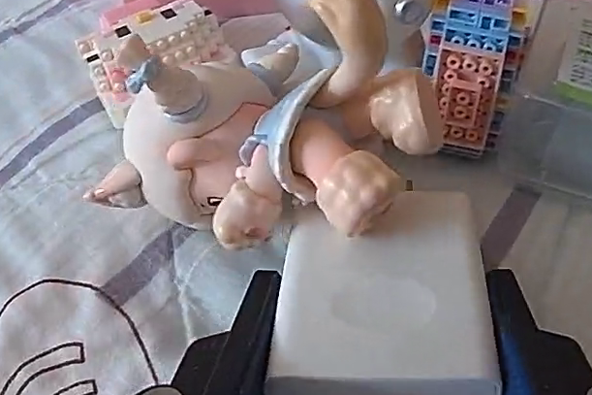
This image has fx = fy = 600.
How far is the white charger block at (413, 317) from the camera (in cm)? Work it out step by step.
Actual size ~ 3.7 cm
Edge pixels: (276, 317), (490, 317)
Size in the image = 490 - 276 = 214 px
Distance = focal length * actual size / size in the image = 600 * 3.7 / 214 = 10.4 cm
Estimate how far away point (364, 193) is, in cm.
10.7
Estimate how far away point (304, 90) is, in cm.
11.4
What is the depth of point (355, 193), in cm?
10.7
